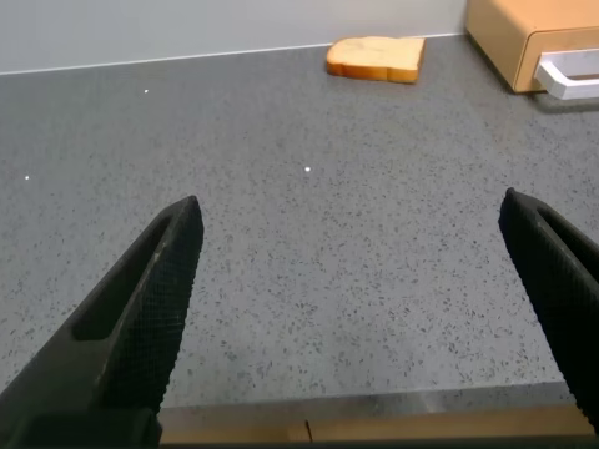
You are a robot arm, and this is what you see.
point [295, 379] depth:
268 millimeters
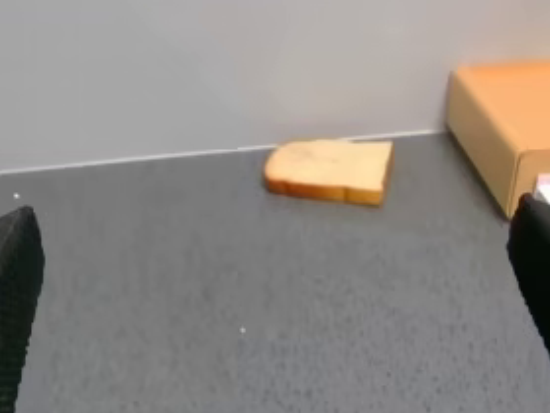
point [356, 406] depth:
450 millimeters
